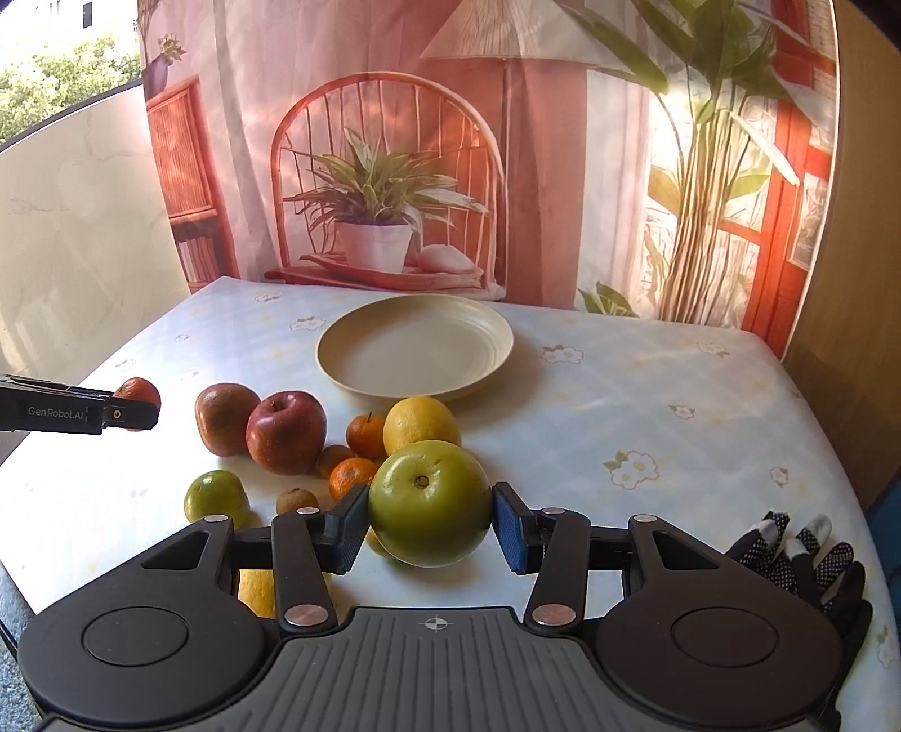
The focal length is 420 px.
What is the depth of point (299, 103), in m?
0.53
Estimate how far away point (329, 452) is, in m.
0.30
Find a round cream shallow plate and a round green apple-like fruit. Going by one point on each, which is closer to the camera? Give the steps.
Round cream shallow plate: at (417, 349), depth: about 43.7 cm
Round green apple-like fruit: at (429, 501), depth: about 12.3 cm
Compare the depths: 12.3 < 43.7
Answer: round green apple-like fruit
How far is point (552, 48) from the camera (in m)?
0.39
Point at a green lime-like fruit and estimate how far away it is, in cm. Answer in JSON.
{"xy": [217, 499], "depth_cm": 25.2}
